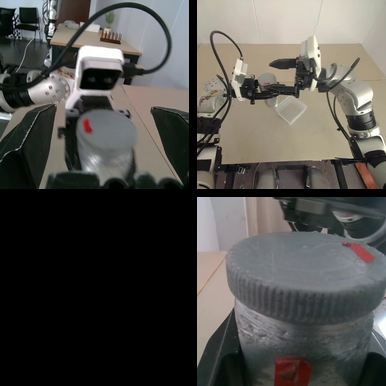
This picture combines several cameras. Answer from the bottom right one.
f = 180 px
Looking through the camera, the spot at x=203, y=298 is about 40.8 cm away.
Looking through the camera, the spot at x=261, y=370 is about 6.0 cm away.
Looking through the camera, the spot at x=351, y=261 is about 6.3 cm away.
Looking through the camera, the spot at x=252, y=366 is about 6.0 cm away.
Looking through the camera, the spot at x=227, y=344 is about 6.0 cm away.
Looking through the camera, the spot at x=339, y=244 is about 6.7 cm away.
